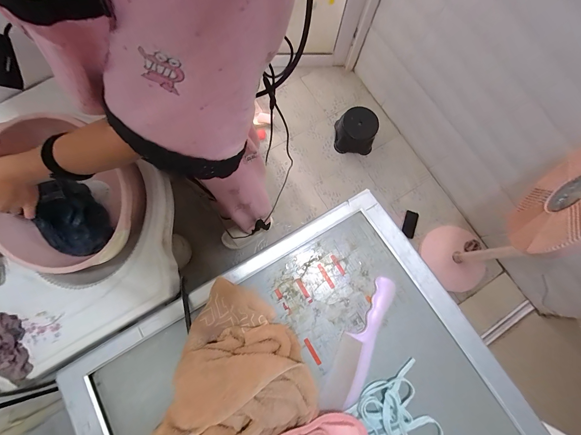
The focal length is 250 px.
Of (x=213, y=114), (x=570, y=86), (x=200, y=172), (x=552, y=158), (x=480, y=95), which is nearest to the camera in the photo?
(x=213, y=114)

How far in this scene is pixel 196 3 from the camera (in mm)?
137

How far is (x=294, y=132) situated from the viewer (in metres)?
1.530

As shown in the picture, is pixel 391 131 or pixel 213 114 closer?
pixel 213 114

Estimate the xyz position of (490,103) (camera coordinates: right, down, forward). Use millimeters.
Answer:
(778, -445, 990)

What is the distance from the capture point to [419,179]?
1453 millimetres

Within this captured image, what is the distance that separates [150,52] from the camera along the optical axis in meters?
0.175

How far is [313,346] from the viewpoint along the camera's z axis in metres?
0.381

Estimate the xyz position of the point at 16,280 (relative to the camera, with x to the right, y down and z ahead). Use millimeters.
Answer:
(-581, 133, 539)

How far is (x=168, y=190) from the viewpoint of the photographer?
0.589 meters

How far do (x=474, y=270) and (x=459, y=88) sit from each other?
2.774 ft

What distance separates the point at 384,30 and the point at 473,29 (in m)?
0.494

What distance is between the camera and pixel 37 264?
1.728 ft

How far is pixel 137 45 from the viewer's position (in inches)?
6.89

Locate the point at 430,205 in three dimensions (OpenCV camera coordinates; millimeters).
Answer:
(777, -66, 1418)

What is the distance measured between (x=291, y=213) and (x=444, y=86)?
926mm

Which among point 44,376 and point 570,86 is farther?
point 570,86

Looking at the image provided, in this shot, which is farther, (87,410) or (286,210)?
(286,210)

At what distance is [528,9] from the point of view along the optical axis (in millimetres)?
701

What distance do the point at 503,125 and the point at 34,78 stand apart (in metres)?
1.435

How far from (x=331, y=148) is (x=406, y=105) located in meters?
0.451

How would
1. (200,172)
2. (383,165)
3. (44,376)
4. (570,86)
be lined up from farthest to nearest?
(383,165)
(570,86)
(44,376)
(200,172)

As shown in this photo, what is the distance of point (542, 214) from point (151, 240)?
104.2cm
